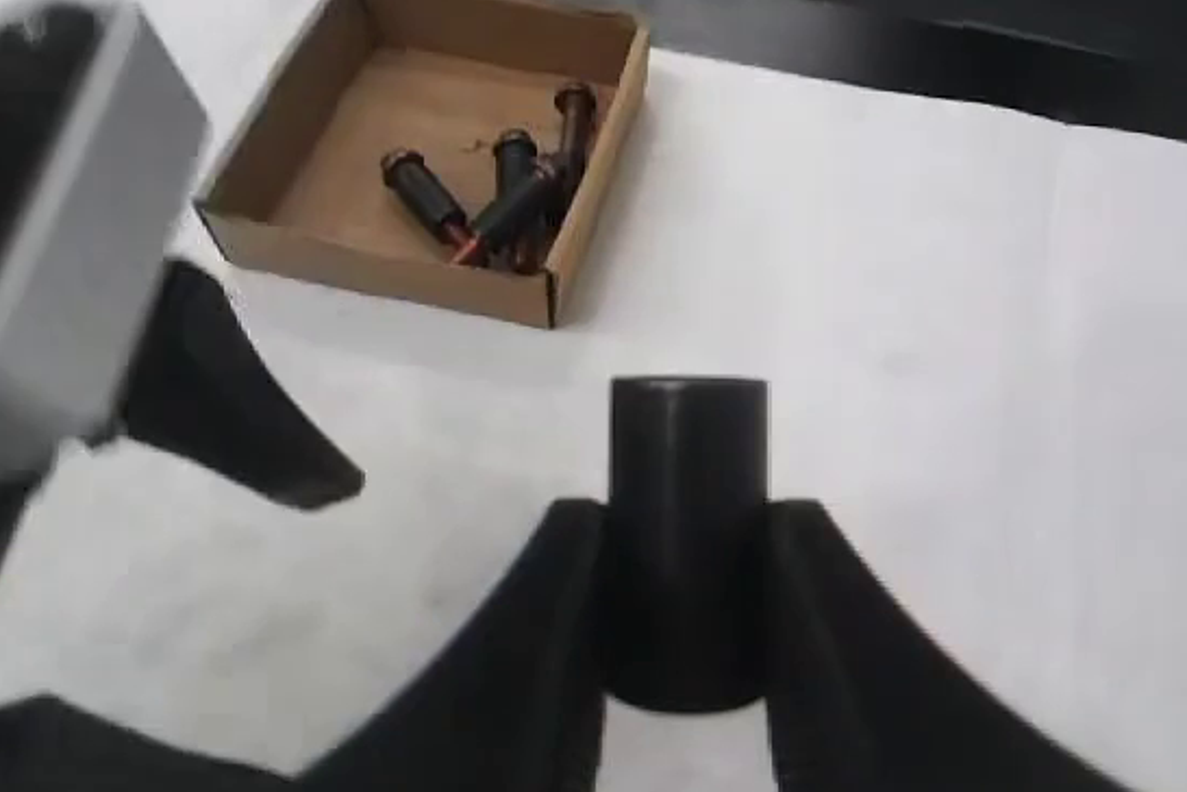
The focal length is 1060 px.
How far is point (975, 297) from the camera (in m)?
0.46
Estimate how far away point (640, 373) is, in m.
0.44
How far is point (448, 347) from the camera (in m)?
0.44
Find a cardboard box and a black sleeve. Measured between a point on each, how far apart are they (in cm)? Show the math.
Cardboard box: at (383, 264), depth ≈ 43.3 cm
Black sleeve: at (685, 440), depth ≈ 11.0 cm
Difference across the image ≈ 12.6 cm
Depth difference = 43.3 - 11.0 = 32.3 cm
Straight-line distance = √(difference across the image² + depth difference²) = √(12.6² + 32.3²) = 34.7 cm
